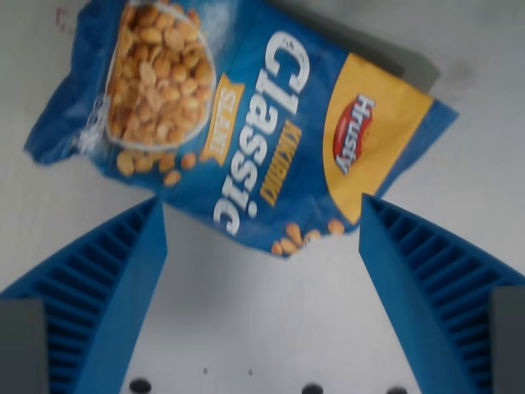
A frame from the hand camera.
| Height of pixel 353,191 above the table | 34 mm |
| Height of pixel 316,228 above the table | 33 mm |
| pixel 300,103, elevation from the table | 20 mm |
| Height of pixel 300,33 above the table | 16 mm |
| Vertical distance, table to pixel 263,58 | 16 mm |
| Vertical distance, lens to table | 318 mm |
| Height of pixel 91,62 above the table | 39 mm |
